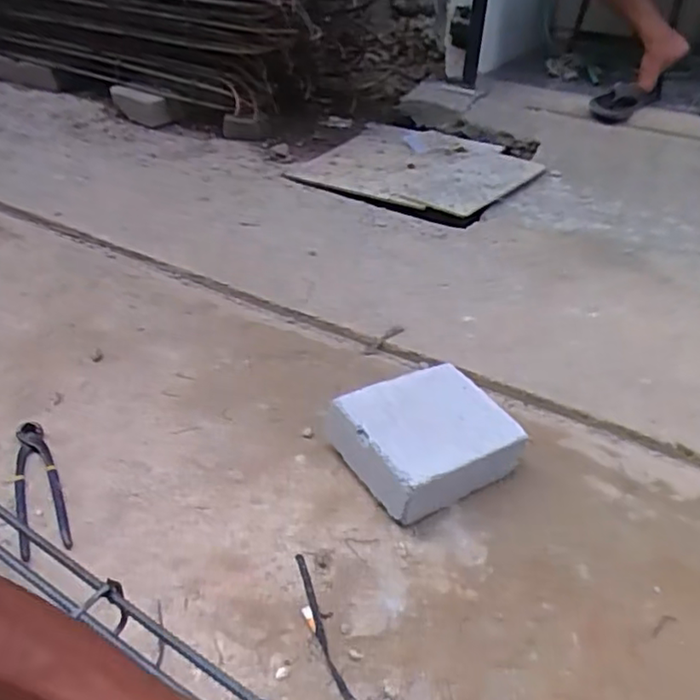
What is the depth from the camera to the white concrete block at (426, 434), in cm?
83.2
